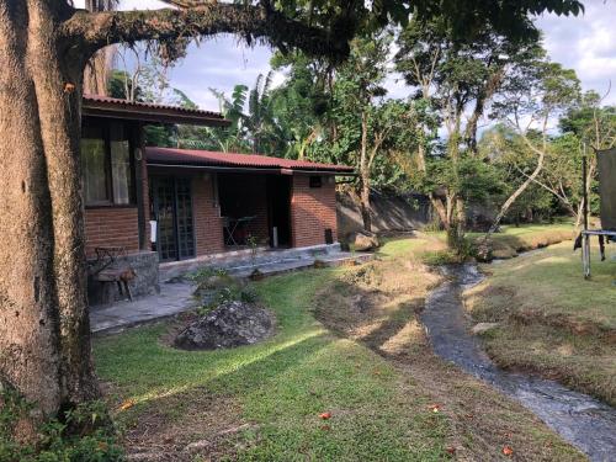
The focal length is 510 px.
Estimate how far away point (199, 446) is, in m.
3.717
